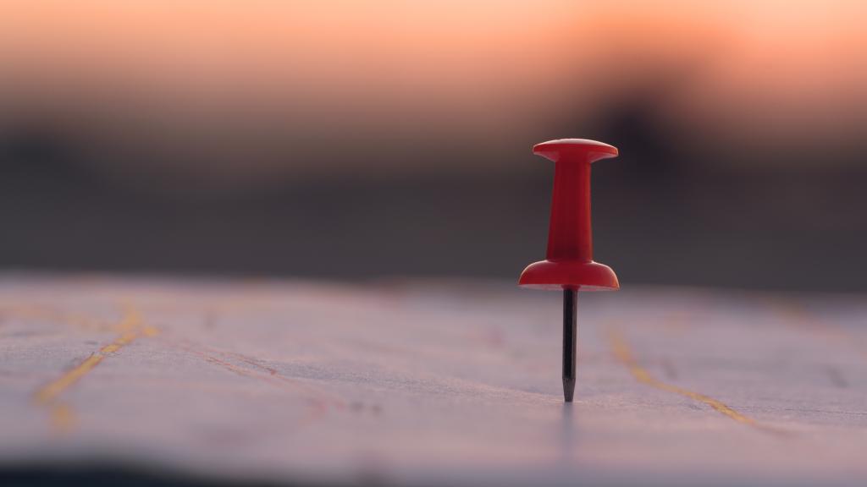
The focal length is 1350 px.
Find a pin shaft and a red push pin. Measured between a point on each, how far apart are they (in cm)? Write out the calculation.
Pin shaft: pixel (569, 341), depth ≈ 11.9 cm
Red push pin: pixel (570, 238), depth ≈ 12.0 cm
Difference across the image ≈ 0.9 cm
Depth difference = 12.0 − 11.9 = 0.1 cm
Straight-line distance = √(difference across the image² + depth difference²) = √(0.9² + 0.1²) = 0.9 cm
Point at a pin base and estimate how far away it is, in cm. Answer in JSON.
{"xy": [569, 276], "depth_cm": 11.7}
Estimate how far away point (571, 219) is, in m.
0.120
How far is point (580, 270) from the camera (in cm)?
11.8
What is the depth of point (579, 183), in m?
0.120
